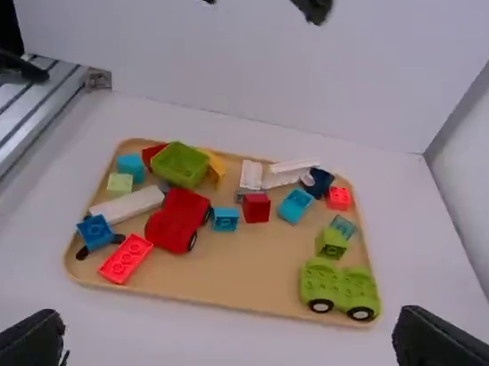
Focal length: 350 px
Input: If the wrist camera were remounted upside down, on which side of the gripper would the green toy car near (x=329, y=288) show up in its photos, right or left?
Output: left
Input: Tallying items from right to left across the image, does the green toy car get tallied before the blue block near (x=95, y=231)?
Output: yes
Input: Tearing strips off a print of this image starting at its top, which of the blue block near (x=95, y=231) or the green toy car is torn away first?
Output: the blue block
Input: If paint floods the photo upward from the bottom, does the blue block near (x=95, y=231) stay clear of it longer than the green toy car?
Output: yes
